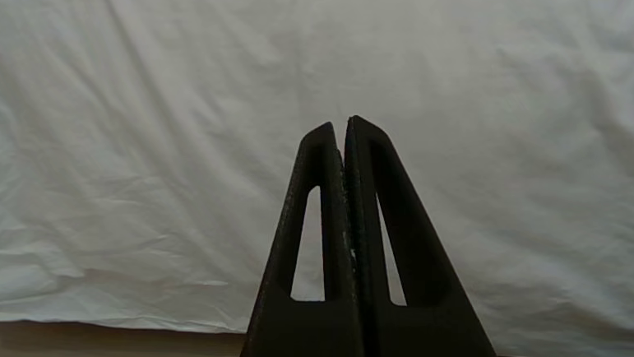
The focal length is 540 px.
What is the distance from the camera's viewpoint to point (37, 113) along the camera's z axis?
19.54 inches

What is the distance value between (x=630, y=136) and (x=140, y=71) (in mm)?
426

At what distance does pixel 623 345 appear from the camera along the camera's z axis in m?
0.555

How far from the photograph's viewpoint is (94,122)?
491mm

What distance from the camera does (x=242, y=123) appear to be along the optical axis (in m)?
0.484

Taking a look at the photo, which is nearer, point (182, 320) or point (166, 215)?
point (166, 215)

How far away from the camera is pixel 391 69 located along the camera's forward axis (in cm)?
46.1

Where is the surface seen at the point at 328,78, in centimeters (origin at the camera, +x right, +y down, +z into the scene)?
(1.0, -8.8, 47.0)

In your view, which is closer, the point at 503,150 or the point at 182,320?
the point at 503,150

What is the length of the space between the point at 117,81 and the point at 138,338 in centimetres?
45.9

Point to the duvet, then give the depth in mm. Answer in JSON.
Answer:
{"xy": [261, 66], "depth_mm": 471}

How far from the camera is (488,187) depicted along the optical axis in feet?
1.605

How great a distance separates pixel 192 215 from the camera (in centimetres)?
52.1

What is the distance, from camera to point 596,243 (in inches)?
19.85

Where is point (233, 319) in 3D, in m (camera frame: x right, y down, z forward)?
(-0.096, 0.161, 0.621)

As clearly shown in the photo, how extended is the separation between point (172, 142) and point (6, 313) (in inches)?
12.03

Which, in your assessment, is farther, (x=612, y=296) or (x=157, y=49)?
(x=612, y=296)

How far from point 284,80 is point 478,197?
0.204m
